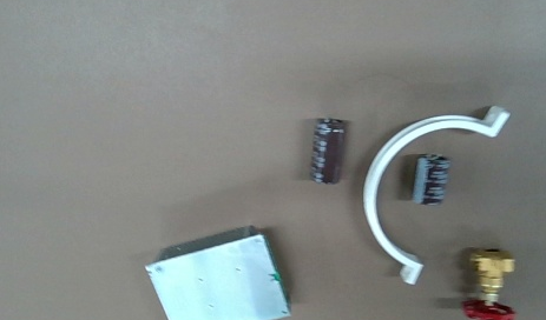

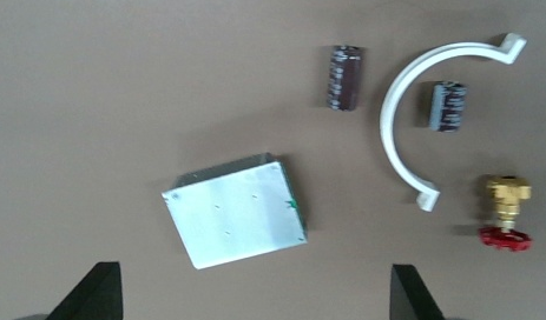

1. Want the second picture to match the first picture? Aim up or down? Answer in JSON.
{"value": "up"}
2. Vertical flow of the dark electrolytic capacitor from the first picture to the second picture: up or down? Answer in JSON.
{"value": "up"}
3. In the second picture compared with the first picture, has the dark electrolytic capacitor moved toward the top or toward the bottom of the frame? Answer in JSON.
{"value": "toward the top"}
